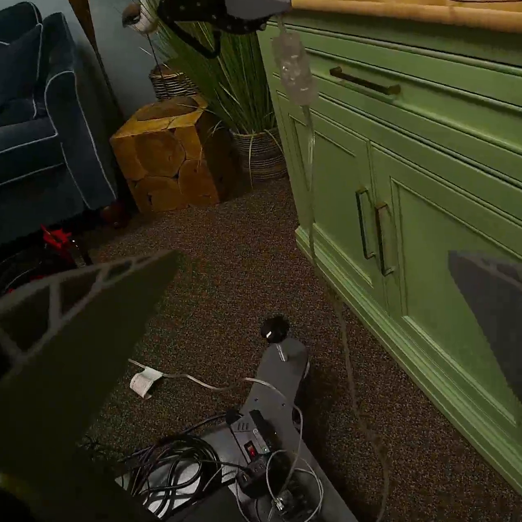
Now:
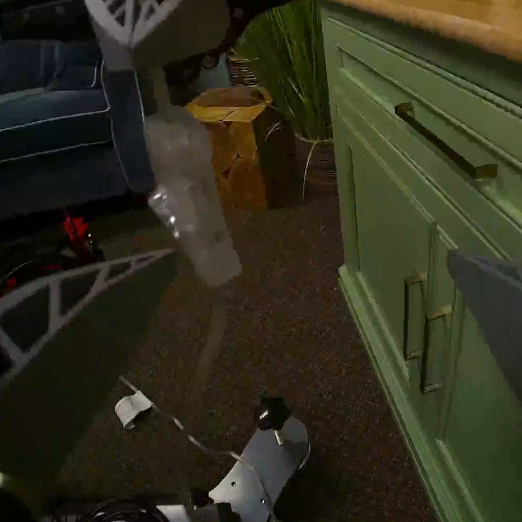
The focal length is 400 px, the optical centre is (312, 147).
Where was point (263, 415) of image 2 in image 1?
[268, 334]
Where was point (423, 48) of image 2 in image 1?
[344, 26]
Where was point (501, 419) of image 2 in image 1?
[439, 256]
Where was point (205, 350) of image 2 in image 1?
[197, 320]
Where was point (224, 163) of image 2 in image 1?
[174, 167]
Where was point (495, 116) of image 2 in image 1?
[393, 55]
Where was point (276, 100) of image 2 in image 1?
[211, 104]
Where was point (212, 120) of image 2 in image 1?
[156, 130]
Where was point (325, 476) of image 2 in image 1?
[325, 383]
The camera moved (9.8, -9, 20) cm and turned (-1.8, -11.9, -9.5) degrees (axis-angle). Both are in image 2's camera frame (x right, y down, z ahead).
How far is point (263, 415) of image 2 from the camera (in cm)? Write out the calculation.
Same point in image 1: (268, 334)
Lens distortion: too large to triangulate
Depth by eye ≈ 61.9 cm
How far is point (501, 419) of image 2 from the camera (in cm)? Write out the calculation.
Same point in image 1: (439, 256)
Lens distortion: too large to triangulate
Depth by eye ≈ 37.8 cm
